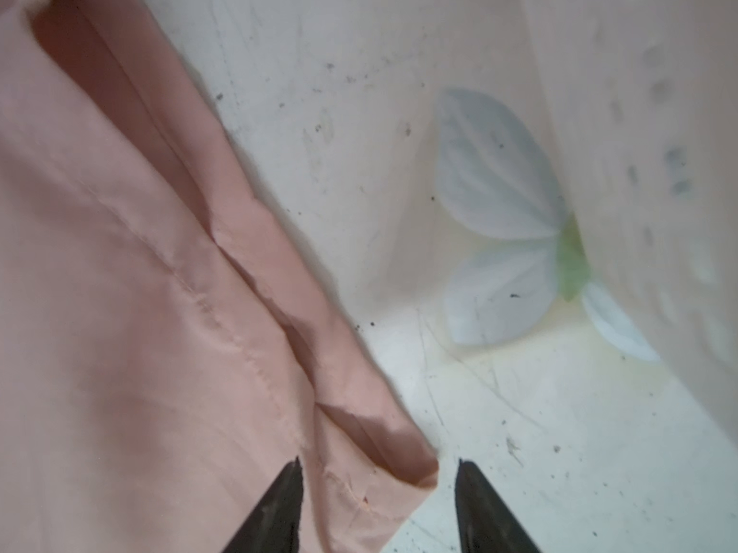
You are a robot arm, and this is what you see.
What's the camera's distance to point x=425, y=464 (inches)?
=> 5.1 in
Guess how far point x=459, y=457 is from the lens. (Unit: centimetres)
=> 12.8 cm
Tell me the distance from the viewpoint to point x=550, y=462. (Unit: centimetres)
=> 12.3 cm
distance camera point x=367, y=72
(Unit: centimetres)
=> 11.3 cm
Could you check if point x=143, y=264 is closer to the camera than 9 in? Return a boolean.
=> true
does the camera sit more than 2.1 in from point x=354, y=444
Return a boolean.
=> true
